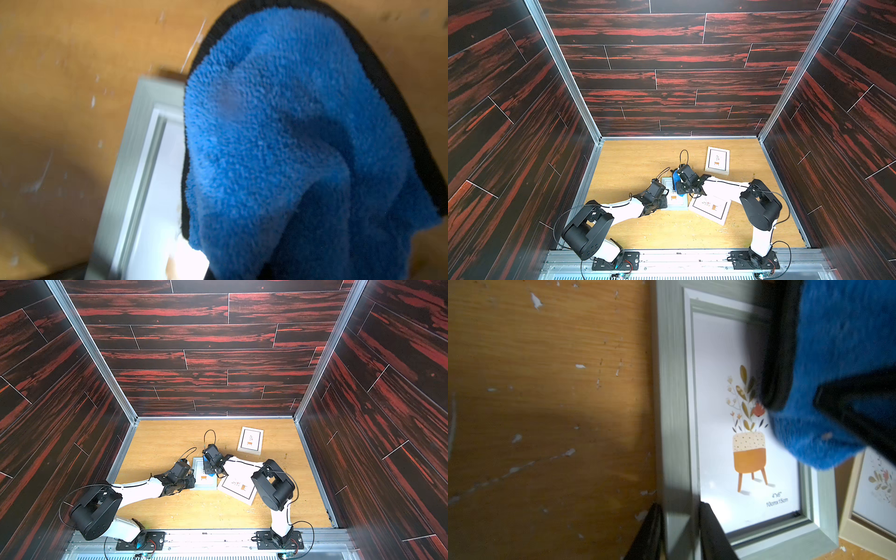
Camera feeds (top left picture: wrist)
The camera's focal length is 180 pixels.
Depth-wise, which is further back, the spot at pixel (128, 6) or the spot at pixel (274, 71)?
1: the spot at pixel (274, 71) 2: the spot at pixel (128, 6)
2
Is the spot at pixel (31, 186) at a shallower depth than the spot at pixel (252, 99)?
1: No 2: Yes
1
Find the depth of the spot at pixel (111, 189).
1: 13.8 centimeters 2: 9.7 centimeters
1
